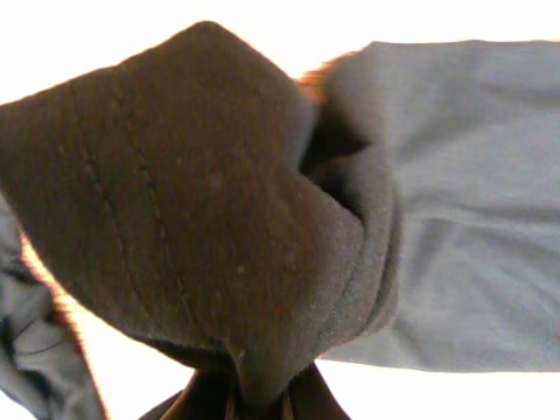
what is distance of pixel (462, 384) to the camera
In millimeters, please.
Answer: 261
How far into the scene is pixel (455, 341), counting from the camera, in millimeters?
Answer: 249
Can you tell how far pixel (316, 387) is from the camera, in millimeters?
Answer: 64
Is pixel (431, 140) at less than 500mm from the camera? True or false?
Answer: true
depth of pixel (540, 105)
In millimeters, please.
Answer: 211
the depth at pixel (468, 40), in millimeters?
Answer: 202
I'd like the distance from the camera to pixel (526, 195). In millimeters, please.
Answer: 225
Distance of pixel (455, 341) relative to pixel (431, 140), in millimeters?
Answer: 132
